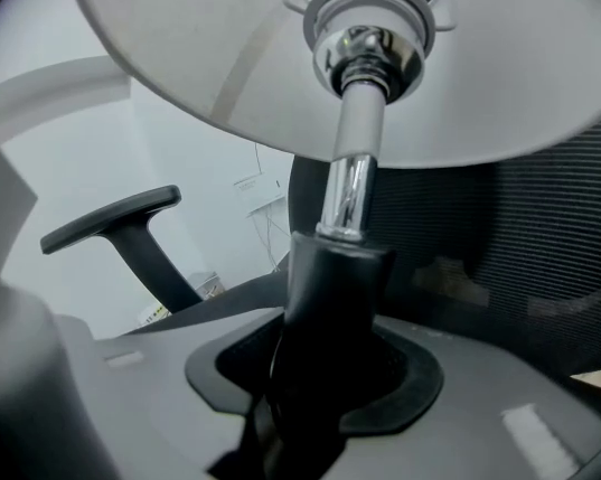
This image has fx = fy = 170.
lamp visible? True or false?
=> True
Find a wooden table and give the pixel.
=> No wooden table in view, so I can't say.
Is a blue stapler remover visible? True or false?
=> False
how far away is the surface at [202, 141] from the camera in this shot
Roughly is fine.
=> 29 in
